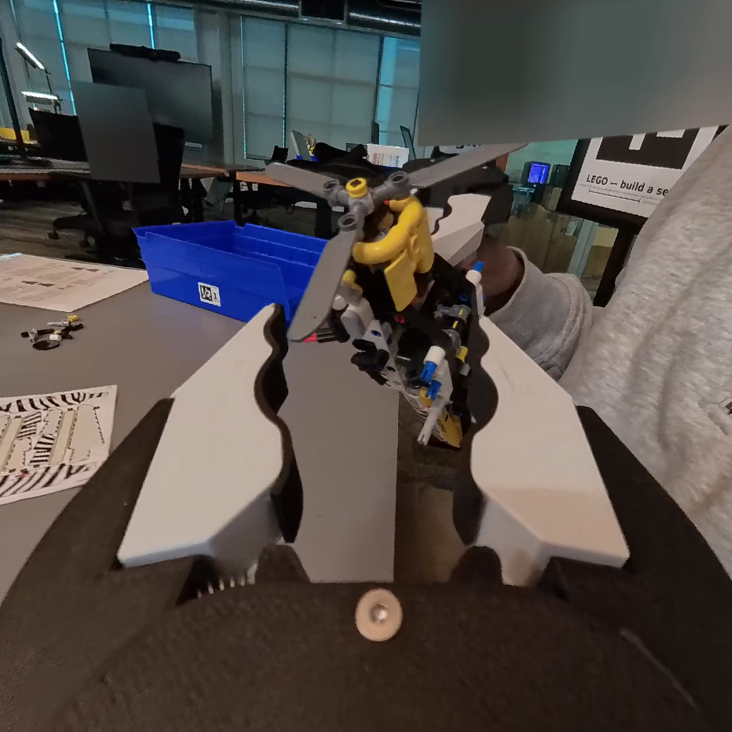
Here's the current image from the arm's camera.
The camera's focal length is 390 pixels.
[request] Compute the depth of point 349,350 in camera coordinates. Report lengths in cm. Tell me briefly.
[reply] Depth: 54.2 centimeters.
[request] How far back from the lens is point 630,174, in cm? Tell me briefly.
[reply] Looks like 56.2 centimeters.
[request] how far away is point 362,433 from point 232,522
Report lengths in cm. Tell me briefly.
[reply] Around 31.6 centimeters, point to point.
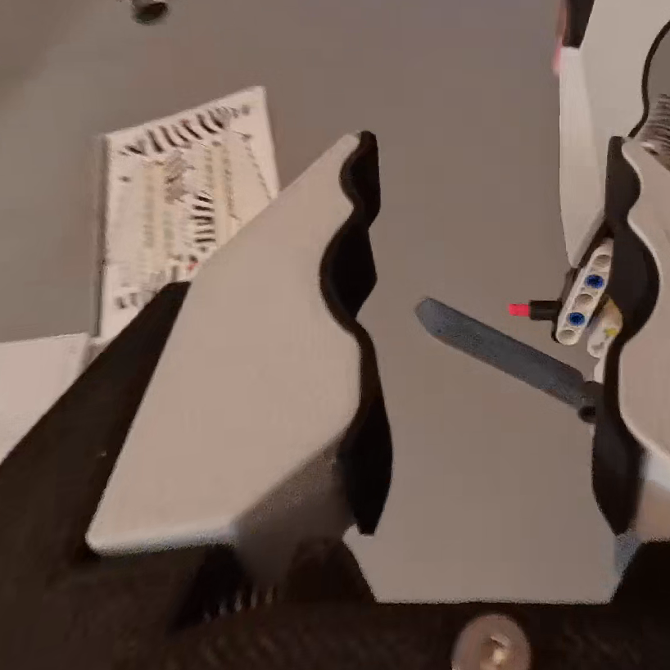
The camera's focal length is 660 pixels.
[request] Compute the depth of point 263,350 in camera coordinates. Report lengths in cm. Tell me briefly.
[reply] Depth: 8.9 centimeters.
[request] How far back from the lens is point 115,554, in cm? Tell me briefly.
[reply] Looks like 7.3 centimeters.
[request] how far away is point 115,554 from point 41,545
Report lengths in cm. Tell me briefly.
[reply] Around 0.7 centimeters, point to point.
